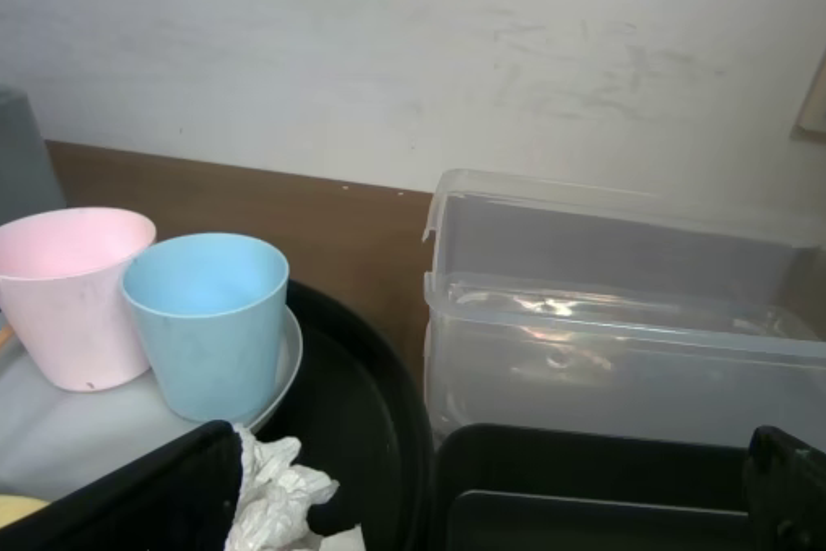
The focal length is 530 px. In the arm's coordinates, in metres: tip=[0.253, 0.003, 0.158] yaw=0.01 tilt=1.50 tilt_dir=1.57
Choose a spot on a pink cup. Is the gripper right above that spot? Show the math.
Pink cup: pixel (52, 258)
Going straight down, the gripper lands: below the image
Offset right in the image ≈ -0.235 m
Offset up in the image ≈ 0.187 m
Image right, in the arm's axes = (cos(yaw), sin(yaw)) = (cos(0.01), sin(0.01)) = (1.000, 0.010)
Image up, in the arm's axes = (-sin(yaw), cos(yaw)) = (-0.010, 1.000)
Move = offset right × image right + offset up × image up = -0.235 × (1.000, 0.010) + 0.187 × (-0.010, 1.000) = (-0.237, 0.185) m
Target = tip + move = (0.253, 0.003) + (-0.237, 0.185) = (0.016, 0.188) m
Distance to move = √((-0.237)² + 0.185²) = 0.301 m
Lined up (within 0.02 m)? 0.301 ≥ 0.02, so no
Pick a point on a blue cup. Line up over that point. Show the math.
Blue cup: pixel (208, 281)
Going straight down, the gripper lands: below the image
Offset right in the image ≈ -0.149 m
Offset up in the image ≈ 0.187 m
Image right, in the arm's axes = (cos(yaw), sin(yaw)) = (cos(0.01), sin(0.01)) = (1.000, 0.010)
Image up, in the arm's axes = (-sin(yaw), cos(yaw)) = (-0.010, 1.000)
Move = offset right × image right + offset up × image up = -0.149 × (1.000, 0.010) + 0.187 × (-0.010, 1.000) = (-0.151, 0.186) m
Target = tip + move = (0.253, 0.003) + (-0.151, 0.186) = (0.102, 0.189) m
Distance to move = √((-0.151)² + 0.186²) = 0.240 m
Lined up before the move (within 0.02 m)? 0.240 ≥ 0.02, so no
